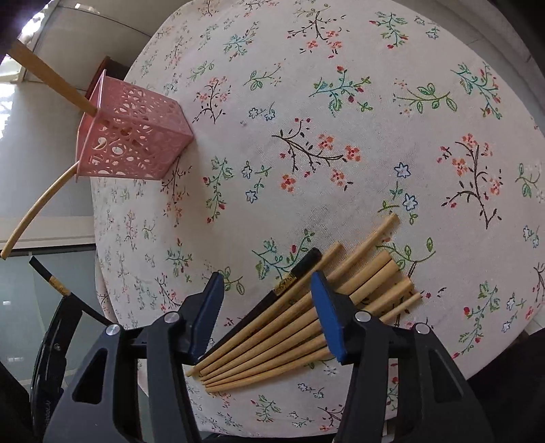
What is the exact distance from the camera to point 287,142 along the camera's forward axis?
134 mm

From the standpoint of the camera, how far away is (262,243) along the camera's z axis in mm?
146

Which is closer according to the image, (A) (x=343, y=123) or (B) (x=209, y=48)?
(A) (x=343, y=123)

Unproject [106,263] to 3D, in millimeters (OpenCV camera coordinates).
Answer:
(-320, 75, 316)

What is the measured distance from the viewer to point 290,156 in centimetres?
13.3

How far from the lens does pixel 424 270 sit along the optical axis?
0.095 meters

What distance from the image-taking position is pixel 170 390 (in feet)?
0.137

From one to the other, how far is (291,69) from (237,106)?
54mm

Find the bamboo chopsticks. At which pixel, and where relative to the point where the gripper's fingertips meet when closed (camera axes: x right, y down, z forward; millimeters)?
[290, 327], offset (13, 33, 2)

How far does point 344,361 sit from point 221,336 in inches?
5.48

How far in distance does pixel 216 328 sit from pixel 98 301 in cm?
35.7

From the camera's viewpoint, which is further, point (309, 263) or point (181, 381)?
point (309, 263)

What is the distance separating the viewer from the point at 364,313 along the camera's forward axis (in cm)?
7.7

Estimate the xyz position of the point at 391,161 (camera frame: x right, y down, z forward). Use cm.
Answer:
(7.1, -3.7, 10.3)

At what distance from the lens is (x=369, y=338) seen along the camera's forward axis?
6.3 cm

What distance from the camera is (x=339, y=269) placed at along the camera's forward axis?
116 millimetres

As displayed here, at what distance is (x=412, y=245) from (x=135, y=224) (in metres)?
0.294

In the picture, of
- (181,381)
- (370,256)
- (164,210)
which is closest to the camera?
(181,381)
